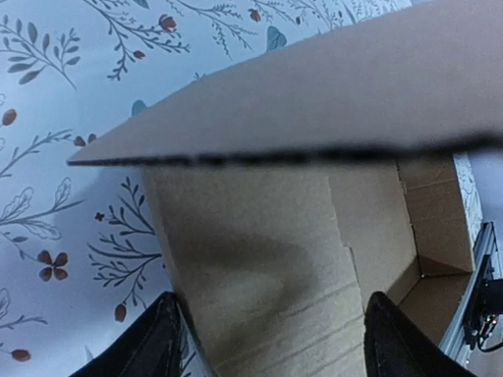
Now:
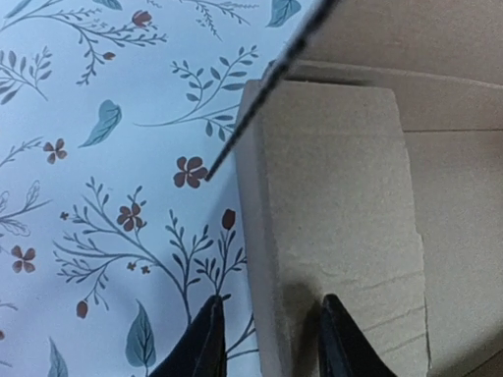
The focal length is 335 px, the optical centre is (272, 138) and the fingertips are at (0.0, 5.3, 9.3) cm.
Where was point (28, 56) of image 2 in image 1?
[52, 34]
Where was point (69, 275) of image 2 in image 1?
[106, 279]
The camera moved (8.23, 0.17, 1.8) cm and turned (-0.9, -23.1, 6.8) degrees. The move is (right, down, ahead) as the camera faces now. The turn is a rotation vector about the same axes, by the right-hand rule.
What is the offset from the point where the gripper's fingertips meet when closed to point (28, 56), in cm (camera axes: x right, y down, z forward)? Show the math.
Same point in image 1: (52, 34)
Lens distortion: too large to triangulate
Depth ≈ 14.6 cm
Right of the camera ≈ -13.2 cm
Down from the camera ≈ -4.5 cm
Offset = (right, down, depth) - fingertips = (-13.2, -4.5, 14.6) - (0.0, 5.3, 9.3) = (-13.2, -9.8, 5.3) cm
Between the fingers? no
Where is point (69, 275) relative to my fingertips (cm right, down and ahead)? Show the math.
Same point in image 1: (106, 279)
Lens distortion: too large to triangulate
Depth ≈ 12.4 cm
Right of the camera ≈ -9.2 cm
Down from the camera ≈ 6.2 cm
Offset = (right, down, depth) - fingertips = (-9.2, 6.2, 12.4) - (0.0, 5.3, 9.3) = (-9.2, 0.9, 3.1) cm
Between the fingers? no
